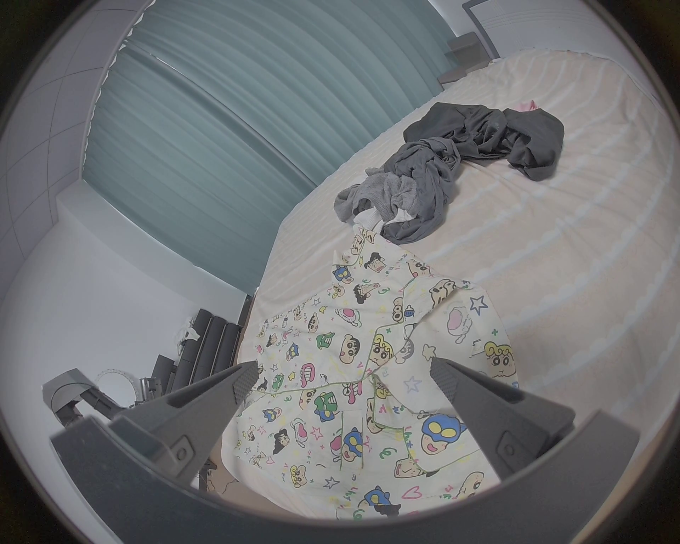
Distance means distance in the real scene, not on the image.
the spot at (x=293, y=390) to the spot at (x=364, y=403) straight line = 188 mm
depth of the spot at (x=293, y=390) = 346 mm
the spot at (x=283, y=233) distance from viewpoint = 1124 mm
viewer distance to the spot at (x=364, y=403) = 233 mm
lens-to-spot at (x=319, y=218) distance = 806 mm
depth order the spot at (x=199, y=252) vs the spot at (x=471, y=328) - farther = the spot at (x=199, y=252)
